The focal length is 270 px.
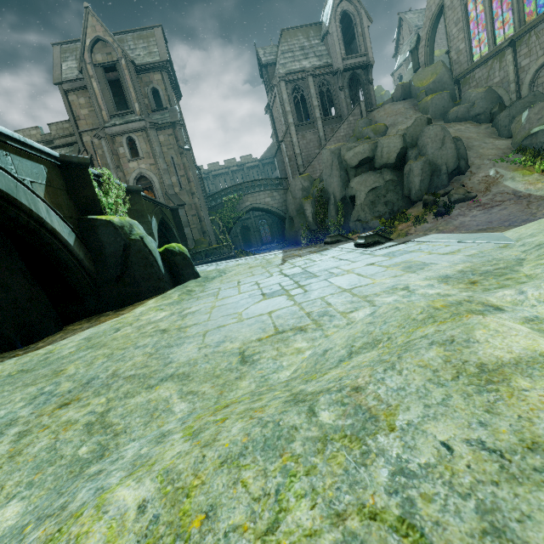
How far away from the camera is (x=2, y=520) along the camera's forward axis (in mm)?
1646

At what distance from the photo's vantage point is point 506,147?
717 inches

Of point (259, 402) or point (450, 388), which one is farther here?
point (259, 402)

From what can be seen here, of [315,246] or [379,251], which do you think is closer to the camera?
[379,251]

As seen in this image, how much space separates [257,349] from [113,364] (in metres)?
2.23

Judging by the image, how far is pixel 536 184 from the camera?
572 inches

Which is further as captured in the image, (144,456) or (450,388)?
(144,456)

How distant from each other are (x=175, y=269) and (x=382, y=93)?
172 feet

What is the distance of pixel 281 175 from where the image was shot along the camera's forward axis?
38.7 meters

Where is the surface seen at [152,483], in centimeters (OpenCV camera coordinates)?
(-54, 96, 123)

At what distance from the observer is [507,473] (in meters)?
0.79

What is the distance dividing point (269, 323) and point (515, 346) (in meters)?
2.95

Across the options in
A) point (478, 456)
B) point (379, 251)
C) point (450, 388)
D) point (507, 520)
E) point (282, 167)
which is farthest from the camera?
point (282, 167)

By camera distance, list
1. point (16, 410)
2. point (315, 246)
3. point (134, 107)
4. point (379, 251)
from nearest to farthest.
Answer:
point (16, 410) < point (379, 251) < point (315, 246) < point (134, 107)

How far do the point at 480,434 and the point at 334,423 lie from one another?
1.67 ft

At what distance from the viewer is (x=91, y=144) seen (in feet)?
81.8

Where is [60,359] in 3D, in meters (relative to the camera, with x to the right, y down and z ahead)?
(-3.66, 1.51, 4.71)

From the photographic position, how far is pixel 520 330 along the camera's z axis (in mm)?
1268

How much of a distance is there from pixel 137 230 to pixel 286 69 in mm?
31331

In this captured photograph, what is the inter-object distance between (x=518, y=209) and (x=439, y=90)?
19632 mm

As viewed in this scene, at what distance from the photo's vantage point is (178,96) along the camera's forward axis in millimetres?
30203

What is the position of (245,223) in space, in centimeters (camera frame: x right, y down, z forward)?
(-456, -832, 4631)

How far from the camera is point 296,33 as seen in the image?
32.5 meters
